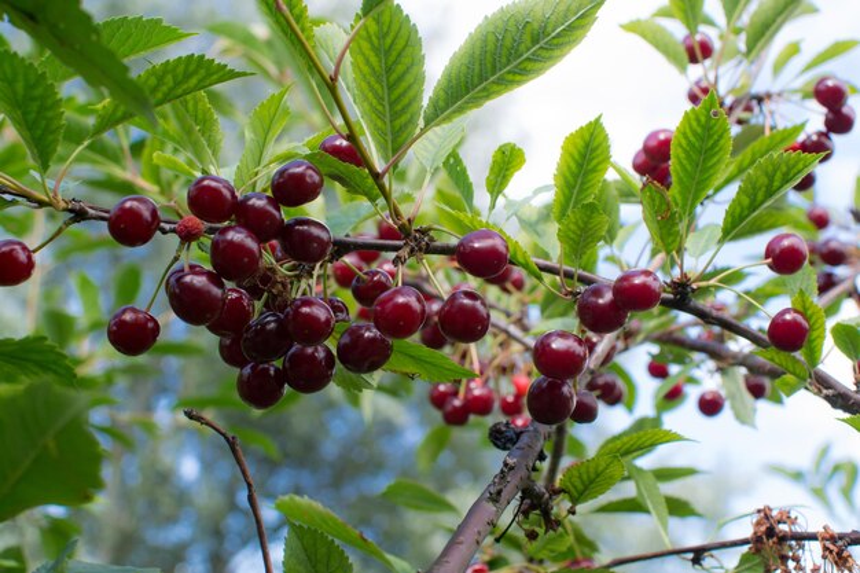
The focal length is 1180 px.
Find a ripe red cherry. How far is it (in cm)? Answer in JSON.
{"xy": [363, 349], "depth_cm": 39.4}
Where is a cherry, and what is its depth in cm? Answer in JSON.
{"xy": [195, 296], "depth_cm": 37.7}
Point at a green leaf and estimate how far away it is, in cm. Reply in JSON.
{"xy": [169, 85], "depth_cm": 38.1}
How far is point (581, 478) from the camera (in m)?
0.43
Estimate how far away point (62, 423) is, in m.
0.29
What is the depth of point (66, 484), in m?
0.30
